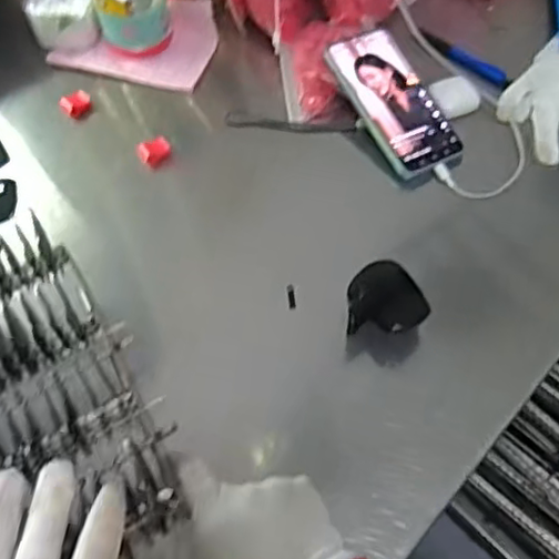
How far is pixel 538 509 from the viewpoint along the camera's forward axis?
1.14 metres

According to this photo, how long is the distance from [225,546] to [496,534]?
937 mm

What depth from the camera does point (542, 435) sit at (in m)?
1.11

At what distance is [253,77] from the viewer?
2.771ft

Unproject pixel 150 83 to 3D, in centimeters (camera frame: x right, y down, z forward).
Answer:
(-13.9, -21.4, 77.2)

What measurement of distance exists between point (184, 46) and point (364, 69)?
22.1cm

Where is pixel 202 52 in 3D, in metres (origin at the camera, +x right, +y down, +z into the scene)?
(-0.085, -0.253, 0.782)

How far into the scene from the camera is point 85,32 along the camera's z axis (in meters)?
0.78

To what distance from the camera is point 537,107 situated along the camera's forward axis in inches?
27.93

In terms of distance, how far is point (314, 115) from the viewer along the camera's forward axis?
0.73 metres

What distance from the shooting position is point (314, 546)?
1.405 ft

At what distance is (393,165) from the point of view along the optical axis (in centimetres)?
67.1

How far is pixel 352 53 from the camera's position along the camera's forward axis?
2.296 feet

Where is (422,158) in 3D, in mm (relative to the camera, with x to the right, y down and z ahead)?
(136, -117, 672)
